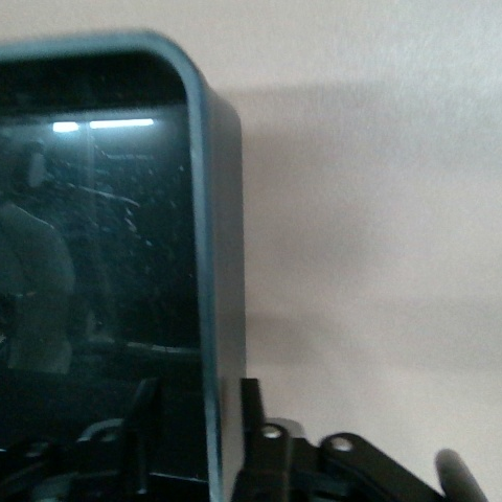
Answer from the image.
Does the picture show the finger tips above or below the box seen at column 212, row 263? below
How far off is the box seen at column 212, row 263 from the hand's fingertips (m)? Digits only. 0.085
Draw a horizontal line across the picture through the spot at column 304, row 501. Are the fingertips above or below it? above
